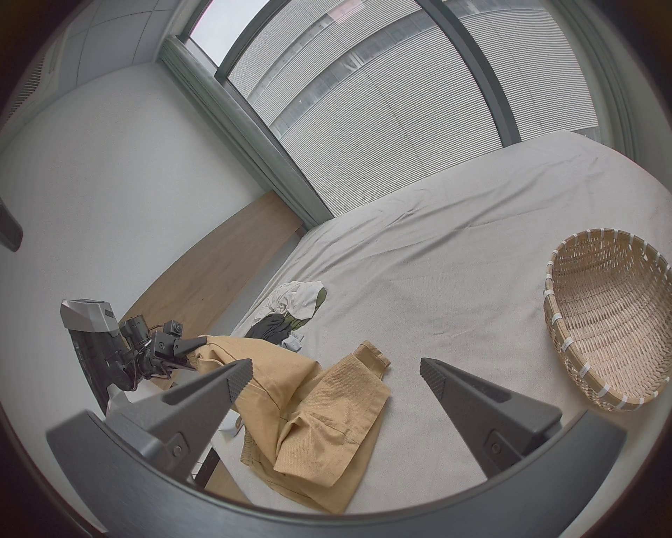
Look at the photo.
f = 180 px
**Question:** The surface at (350, 314) is how far from the surface at (389, 280)? Round it. Tell me briefly.
**Answer:** ~14 centimetres

**Question:** What distance is the surface at (350, 314) from the camera at? Round it. Tell me briefly.
**Answer:** Approximately 48 centimetres.

**Question:** Which one is closer up, the surface at (334, 355) or the surface at (389, 280)? Tell me briefly.
**Answer:** The surface at (334, 355), it seems.

